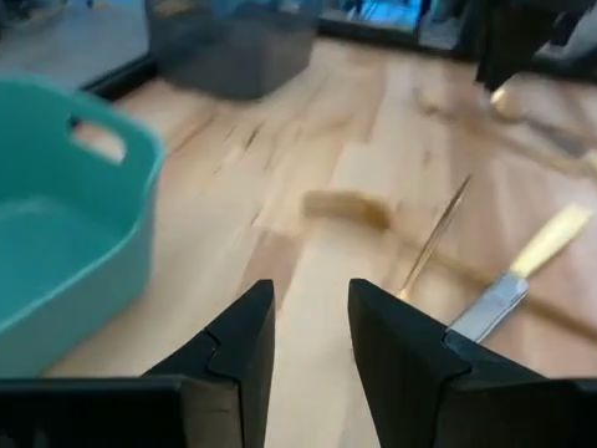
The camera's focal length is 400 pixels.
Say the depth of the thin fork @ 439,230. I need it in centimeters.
28.2 cm.

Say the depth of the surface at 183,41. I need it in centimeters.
38.7 cm.

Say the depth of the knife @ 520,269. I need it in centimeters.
24.4 cm.

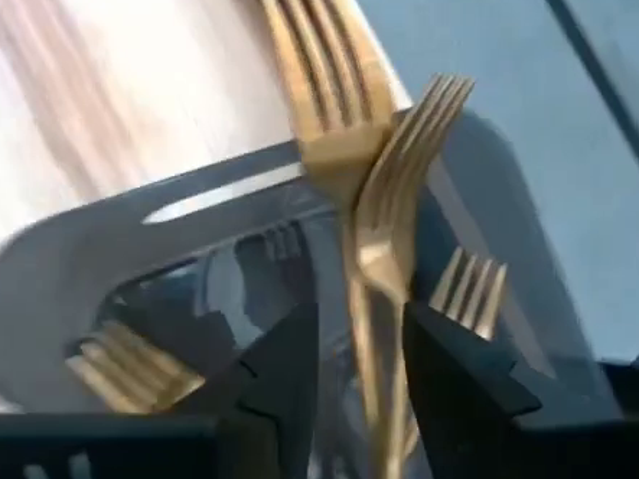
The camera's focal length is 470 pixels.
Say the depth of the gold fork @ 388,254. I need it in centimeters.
12.7 cm.

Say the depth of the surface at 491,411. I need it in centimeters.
6.2 cm.

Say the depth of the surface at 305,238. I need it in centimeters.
19.2 cm.

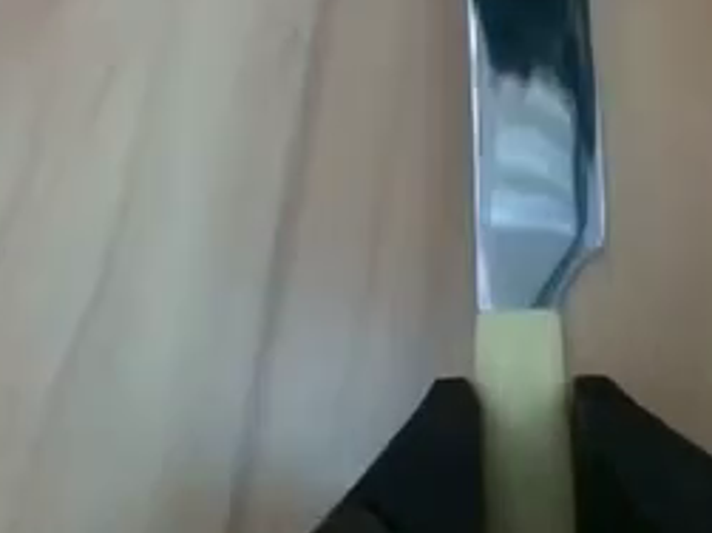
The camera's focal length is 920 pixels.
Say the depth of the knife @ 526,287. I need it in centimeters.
9.7 cm.

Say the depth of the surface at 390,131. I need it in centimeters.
10.4 cm.

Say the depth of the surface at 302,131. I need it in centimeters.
10.6 cm.

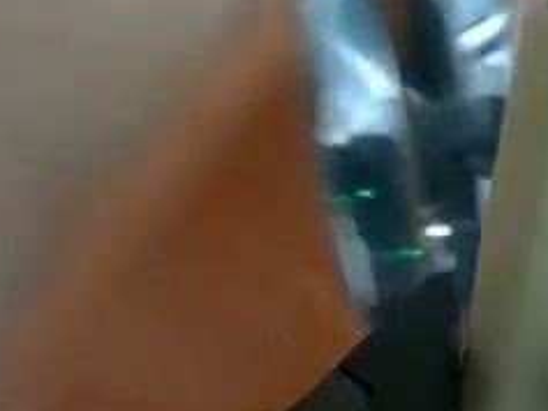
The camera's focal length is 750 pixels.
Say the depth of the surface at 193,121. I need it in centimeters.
17.7 cm.

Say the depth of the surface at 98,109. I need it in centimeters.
17.0 cm.

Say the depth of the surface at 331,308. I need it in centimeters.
19.9 cm.

